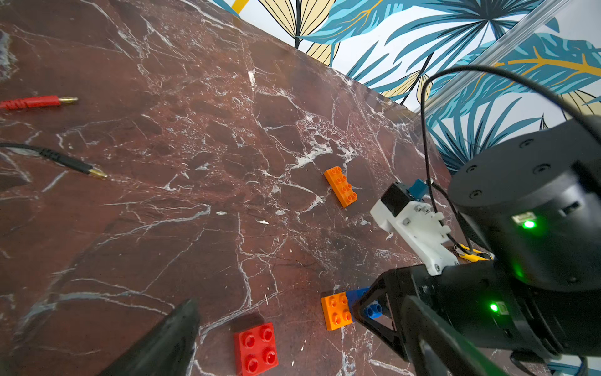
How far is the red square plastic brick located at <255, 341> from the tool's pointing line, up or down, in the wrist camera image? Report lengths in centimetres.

down by 10.4

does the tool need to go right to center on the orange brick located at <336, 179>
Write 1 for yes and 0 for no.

1

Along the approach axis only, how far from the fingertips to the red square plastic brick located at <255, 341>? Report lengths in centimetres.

4.3

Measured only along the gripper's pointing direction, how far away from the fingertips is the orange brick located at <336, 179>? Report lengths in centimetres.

25.1

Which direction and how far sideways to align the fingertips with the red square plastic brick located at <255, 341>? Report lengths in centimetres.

left by 3.8

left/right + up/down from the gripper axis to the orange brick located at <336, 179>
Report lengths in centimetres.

right by 6.2, down by 5.7

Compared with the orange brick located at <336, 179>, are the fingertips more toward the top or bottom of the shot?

bottom

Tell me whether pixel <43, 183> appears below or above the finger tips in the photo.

above

